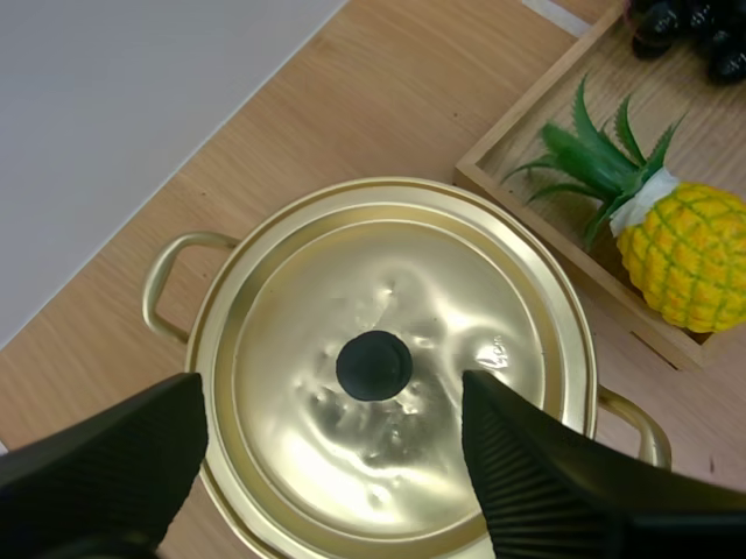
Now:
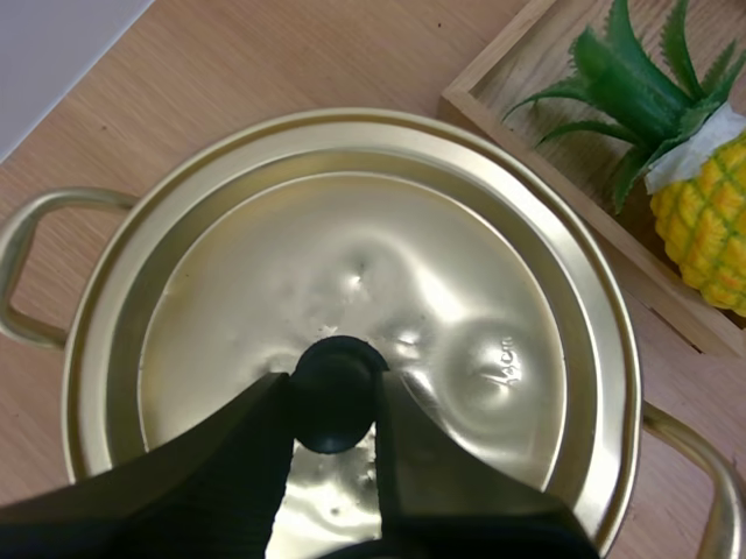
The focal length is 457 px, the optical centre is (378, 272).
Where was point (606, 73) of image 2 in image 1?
[568, 150]
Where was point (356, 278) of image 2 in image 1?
[389, 292]
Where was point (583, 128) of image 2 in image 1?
[561, 189]
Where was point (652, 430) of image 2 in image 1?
[606, 406]
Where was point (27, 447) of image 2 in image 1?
hidden
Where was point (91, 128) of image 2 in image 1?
[194, 194]
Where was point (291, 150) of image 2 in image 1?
[344, 206]
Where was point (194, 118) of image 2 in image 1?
[269, 186]
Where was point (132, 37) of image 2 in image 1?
[227, 129]
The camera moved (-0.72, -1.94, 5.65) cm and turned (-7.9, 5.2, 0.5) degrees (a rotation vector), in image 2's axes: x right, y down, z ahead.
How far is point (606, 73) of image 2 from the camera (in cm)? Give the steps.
In image 1: (568, 150)
Lens distortion: small
With the camera's turn undone = (568, 150) rotated by (7.9, -5.2, -0.5) degrees = (527, 83)
Shift in x = 527 − 606 = -79 px
Pixels from centre = 527 − 378 = 149 px
Depth = (focal length × move right − pixels from centre × move ahead) ÷ shift = (457 × (-0.72) − 149 × 5.65) ÷ (-79) = (-329.04 − 841.85) ÷ (-79) = -1170.89 ÷ (-79) = 14.8 cm
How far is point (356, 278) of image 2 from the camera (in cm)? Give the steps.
In image 1: (389, 292)
Lens distortion: small
With the camera's turn undone = (389, 292) rotated by (7.9, -5.2, -0.5) degrees = (347, 229)
Shift in y = 229 − 278 = -49 px
Pixels from centre = 229 − 272 = -43 px
Depth = (focal length × move down − pixels from centre × move ahead) ÷ shift = (457 × (-1.94) − (-43) × 5.65) ÷ (-49) = (-886.58 − (-242.95)) ÷ (-49) = -643.63 ÷ (-49) = 13.1 cm
